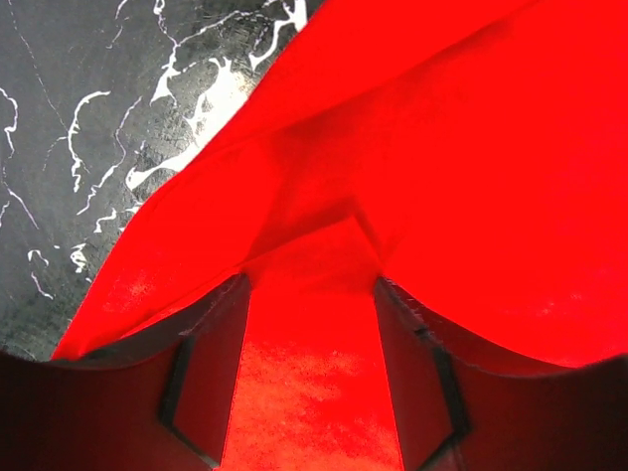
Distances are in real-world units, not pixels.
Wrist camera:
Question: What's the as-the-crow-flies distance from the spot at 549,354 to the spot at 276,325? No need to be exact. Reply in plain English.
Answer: From the spot at 549,354 to the spot at 276,325 it is 11 cm.

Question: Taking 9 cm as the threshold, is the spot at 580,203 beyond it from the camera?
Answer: Yes

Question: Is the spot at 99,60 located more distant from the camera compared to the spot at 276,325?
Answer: No

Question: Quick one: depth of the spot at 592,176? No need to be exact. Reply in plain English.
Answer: The camera is separated from the spot at 592,176 by 13 cm.

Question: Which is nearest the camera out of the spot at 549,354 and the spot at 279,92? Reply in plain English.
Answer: Between the spot at 279,92 and the spot at 549,354, the nearer to the camera turns out to be the spot at 279,92.

